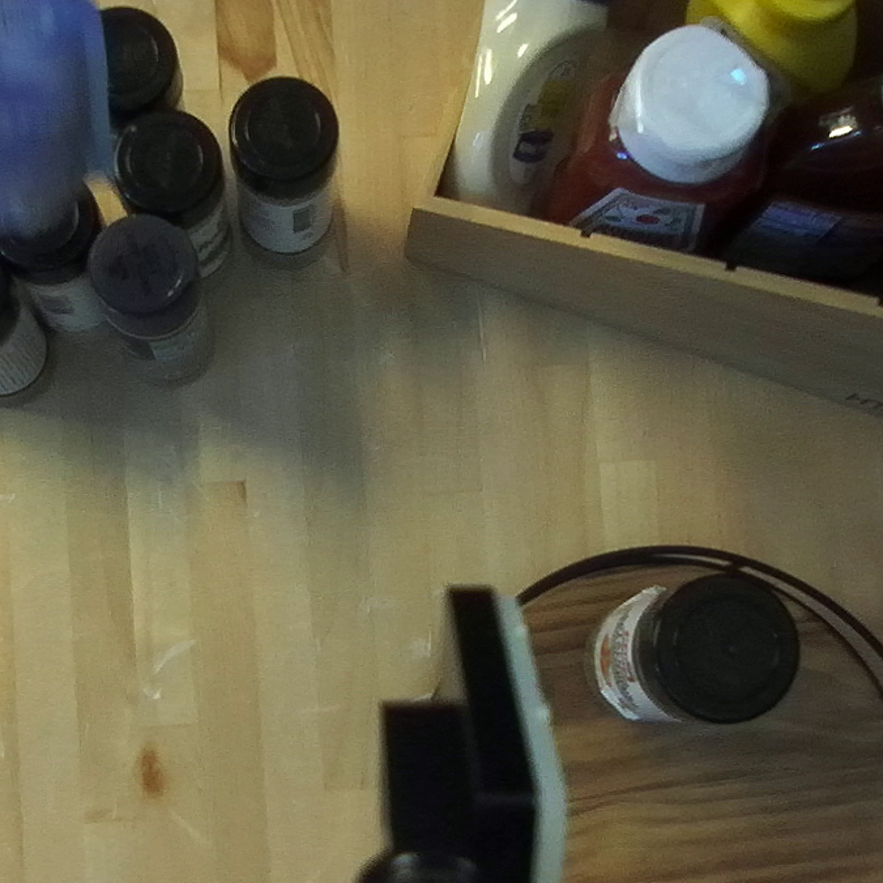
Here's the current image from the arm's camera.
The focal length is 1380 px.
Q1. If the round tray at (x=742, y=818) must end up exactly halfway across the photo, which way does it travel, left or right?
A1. Left.

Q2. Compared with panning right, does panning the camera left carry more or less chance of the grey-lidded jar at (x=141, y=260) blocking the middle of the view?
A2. More.

